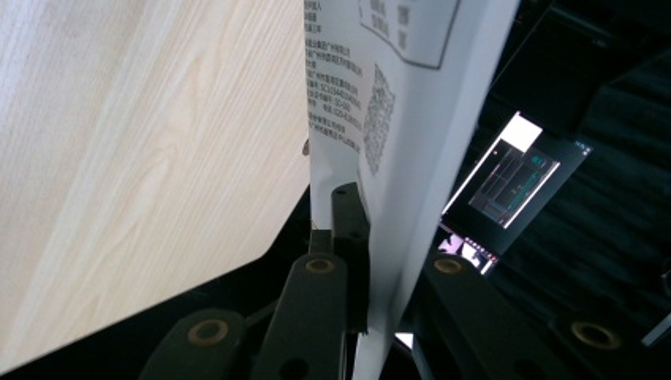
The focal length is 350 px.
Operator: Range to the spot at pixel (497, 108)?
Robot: 136 cm
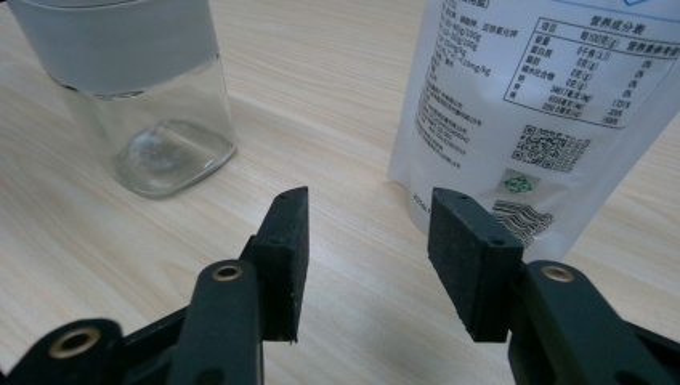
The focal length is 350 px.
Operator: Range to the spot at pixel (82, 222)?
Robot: 19 cm
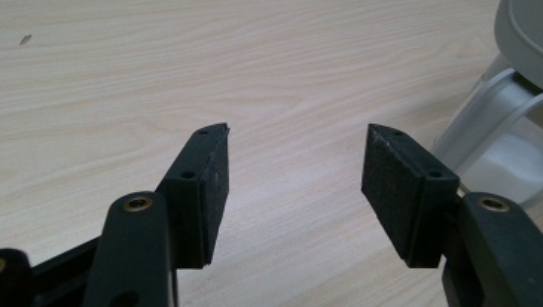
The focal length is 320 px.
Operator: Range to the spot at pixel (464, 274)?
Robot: 7 cm
